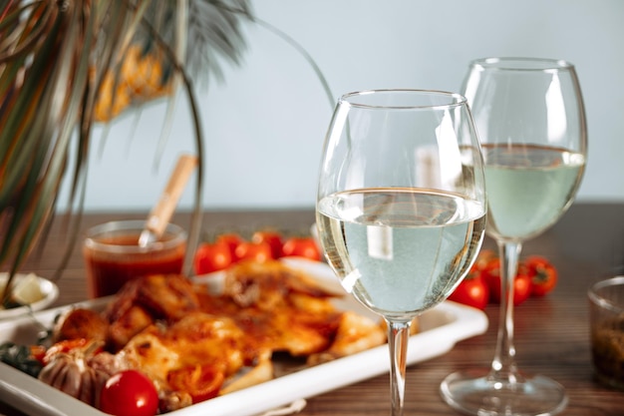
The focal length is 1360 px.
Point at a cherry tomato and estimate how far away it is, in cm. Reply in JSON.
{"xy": [197, 381], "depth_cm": 84.3}
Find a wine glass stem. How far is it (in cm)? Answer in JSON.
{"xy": [506, 315], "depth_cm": 88.6}
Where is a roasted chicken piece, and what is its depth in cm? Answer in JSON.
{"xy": [221, 330], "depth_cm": 91.1}
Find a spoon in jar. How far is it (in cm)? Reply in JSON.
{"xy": [167, 201], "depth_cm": 110.0}
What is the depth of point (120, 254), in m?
1.052
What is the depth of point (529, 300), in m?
1.052
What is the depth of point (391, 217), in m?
0.682
